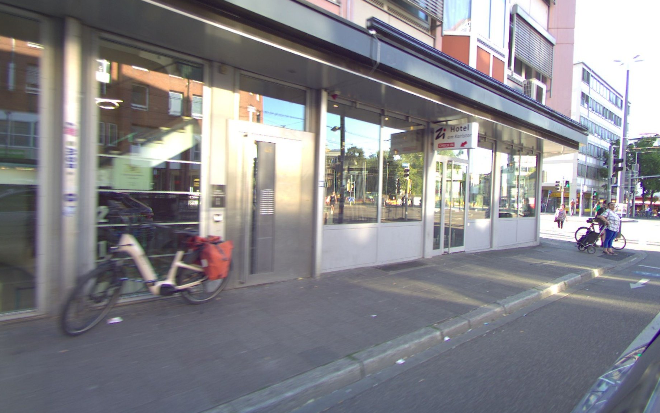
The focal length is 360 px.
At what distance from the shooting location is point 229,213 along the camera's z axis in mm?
4887

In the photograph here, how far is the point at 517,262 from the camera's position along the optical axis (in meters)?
8.08

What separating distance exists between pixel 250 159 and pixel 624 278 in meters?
7.99

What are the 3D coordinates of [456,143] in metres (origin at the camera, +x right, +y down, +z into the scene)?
(2.65, -1.27, 7.56)

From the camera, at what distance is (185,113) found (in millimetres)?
4718

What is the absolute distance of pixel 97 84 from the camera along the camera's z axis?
3873mm

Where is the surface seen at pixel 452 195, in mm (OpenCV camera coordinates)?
(2821, -245, 8319)

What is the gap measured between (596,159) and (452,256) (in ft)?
189

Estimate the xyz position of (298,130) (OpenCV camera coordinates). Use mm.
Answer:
(-489, -1141, 5552)

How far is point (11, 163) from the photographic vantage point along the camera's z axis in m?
3.62

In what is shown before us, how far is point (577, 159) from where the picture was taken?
48173 millimetres

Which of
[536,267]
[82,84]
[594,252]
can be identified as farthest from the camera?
[594,252]

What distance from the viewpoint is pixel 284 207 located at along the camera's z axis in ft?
17.8

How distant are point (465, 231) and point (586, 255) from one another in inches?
159

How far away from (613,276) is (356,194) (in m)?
5.82

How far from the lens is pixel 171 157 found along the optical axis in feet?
14.5

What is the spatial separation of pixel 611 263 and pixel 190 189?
394 inches

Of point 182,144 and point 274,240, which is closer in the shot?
point 182,144

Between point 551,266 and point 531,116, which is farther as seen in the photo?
point 531,116

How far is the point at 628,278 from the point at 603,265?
0.82 meters

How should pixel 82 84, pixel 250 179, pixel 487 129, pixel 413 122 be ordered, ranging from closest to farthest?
pixel 82 84 → pixel 250 179 → pixel 413 122 → pixel 487 129

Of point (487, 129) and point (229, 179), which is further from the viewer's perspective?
point (487, 129)

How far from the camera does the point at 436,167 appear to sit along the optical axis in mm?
8130
